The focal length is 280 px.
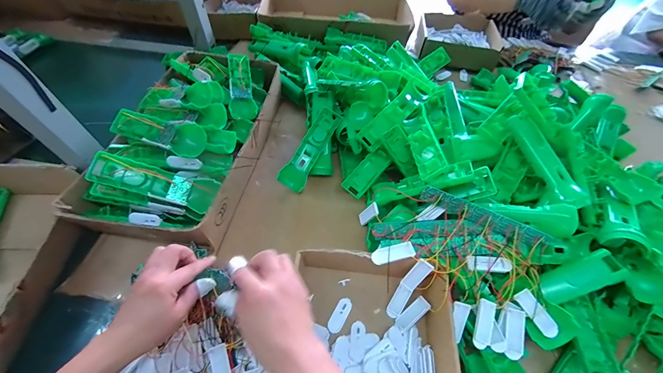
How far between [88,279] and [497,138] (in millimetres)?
662

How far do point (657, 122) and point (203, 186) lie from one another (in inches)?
40.38

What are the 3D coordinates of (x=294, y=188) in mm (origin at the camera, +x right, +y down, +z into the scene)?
(-66, 3, 507)

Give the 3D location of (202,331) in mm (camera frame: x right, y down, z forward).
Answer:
(-170, 191, 367)

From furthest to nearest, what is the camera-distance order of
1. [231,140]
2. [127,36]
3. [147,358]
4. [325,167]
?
[127,36] > [325,167] > [231,140] > [147,358]

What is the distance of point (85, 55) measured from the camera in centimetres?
78.2

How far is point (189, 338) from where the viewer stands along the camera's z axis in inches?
14.19

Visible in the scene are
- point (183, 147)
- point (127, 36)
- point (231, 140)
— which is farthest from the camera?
point (127, 36)

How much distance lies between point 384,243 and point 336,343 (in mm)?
147

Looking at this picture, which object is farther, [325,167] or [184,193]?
[325,167]

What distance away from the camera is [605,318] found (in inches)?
16.09

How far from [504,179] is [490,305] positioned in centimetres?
19.7

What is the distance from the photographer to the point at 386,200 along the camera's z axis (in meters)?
0.46

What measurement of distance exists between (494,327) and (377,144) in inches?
12.38

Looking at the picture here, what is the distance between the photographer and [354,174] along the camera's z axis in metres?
0.50

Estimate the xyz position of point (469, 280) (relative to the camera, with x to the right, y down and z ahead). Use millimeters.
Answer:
(185, 126, 375)

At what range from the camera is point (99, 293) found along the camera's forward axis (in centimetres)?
40.9

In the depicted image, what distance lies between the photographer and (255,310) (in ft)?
0.86

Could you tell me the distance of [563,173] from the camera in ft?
1.35

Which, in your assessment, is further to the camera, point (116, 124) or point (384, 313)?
point (116, 124)

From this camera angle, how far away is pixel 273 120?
62.7 centimetres

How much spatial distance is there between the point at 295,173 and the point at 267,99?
6.95 inches
